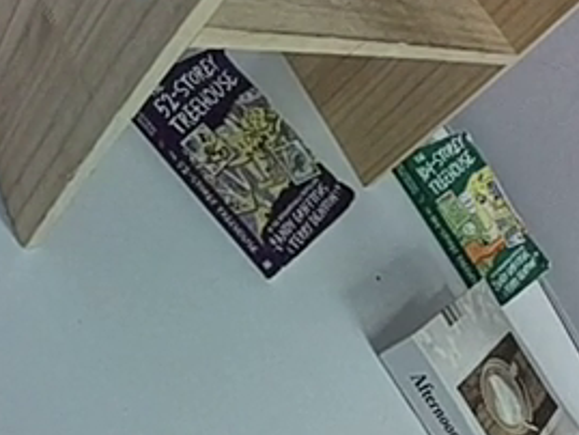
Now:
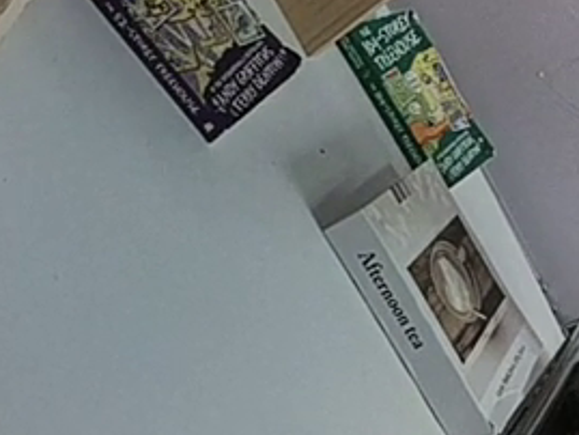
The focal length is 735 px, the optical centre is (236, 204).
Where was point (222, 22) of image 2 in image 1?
[279, 163]
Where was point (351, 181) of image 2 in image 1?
[407, 305]
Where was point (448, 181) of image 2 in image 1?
[502, 299]
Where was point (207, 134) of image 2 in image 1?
[266, 271]
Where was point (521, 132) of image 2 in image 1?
[577, 243]
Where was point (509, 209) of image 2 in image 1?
[569, 317]
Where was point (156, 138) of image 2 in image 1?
[218, 278]
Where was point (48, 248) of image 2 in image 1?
[118, 383]
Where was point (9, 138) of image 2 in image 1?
[83, 284]
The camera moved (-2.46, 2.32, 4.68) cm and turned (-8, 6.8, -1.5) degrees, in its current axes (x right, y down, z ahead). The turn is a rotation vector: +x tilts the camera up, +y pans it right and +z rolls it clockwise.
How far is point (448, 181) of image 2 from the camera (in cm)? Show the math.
Same point in image 1: (502, 299)
Lens distortion: too large to triangulate
Depth by eye ≈ 73.6 cm
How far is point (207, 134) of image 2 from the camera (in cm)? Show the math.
Same point in image 1: (266, 271)
Lens distortion: small
Without the rotation = (266, 271) rotated by (8, -6.8, 1.5) degrees = (178, 168)
Disparity in y = 168 - 134 = 34 px
Pixels from centre = 168 - 204 = -36 px
Depth = (focal length * move down - pixels from centre * move ahead) / disparity = (735 * 2.32 - (-36) * 4.68) / 34 = (1705.2 - (-168.48)) / 34 = 1873.68 / 34 = 55.1 cm
